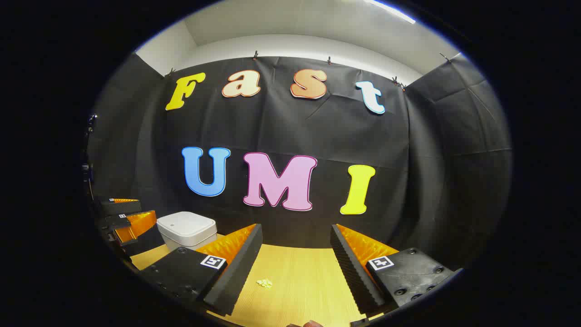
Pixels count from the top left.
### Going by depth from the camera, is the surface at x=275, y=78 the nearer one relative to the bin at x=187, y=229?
No.

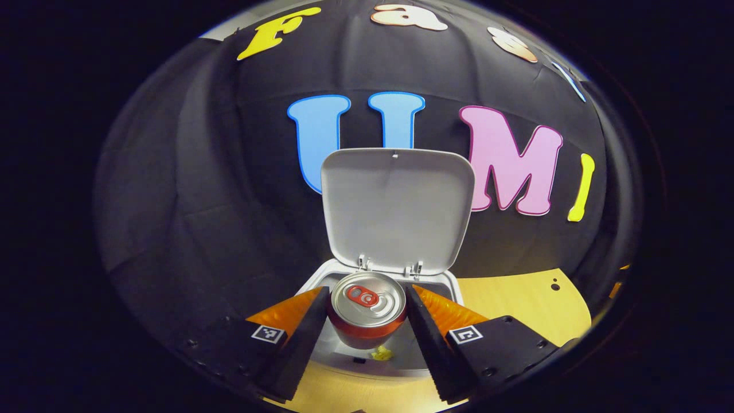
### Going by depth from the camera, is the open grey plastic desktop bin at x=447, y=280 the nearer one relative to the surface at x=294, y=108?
Yes.

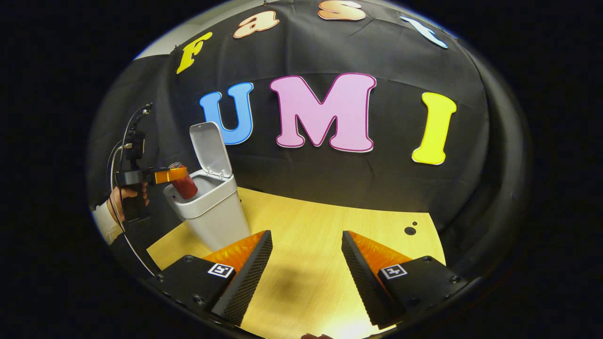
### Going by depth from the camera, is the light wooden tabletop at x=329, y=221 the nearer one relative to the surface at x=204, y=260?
No.

